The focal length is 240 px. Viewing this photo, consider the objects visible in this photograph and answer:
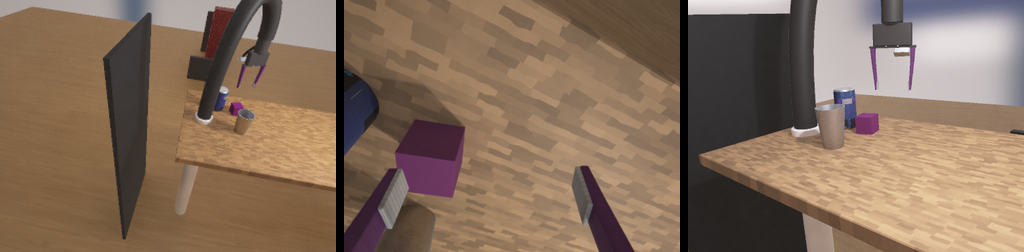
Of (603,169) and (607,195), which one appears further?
(607,195)

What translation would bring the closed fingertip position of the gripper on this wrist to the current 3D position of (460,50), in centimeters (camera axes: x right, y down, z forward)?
(-3.2, -9.2, 7.3)

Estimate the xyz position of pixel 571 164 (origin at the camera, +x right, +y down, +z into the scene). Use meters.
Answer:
(0.068, 0.045, 0.281)

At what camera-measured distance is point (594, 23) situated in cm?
105.2

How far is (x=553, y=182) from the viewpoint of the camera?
29.8 centimetres

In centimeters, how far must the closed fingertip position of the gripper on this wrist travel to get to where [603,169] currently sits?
19.3

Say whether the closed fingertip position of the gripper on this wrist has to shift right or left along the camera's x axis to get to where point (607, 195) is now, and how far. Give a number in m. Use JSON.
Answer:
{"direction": "right", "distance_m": 0.133}

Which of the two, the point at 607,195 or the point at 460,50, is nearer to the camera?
the point at 460,50

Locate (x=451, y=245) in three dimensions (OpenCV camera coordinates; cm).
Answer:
(-9.6, 18.9, 38.8)

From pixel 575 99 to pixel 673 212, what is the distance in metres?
0.232

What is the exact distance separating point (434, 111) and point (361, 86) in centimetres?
6.5

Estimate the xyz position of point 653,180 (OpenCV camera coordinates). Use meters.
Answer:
(0.170, 0.065, 0.292)

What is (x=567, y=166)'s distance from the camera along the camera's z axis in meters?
0.282

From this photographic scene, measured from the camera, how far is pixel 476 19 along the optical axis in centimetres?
19.2

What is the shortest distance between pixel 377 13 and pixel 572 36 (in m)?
0.154

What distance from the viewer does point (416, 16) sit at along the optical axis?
0.628 feet

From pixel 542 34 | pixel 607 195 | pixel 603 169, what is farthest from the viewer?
pixel 607 195

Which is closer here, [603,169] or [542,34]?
[542,34]

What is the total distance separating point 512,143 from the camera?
26.4 cm

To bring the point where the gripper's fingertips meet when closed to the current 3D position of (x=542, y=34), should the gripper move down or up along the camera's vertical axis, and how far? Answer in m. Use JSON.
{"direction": "up", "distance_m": 0.102}

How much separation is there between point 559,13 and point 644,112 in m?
0.128

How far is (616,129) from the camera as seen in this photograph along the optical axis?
9.86 inches

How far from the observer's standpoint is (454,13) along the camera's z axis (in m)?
0.190

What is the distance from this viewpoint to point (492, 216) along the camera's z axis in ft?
1.122

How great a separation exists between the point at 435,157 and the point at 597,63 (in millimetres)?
161

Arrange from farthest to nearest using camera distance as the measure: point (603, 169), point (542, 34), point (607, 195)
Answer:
point (607, 195) > point (603, 169) > point (542, 34)

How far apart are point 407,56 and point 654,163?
27.9cm
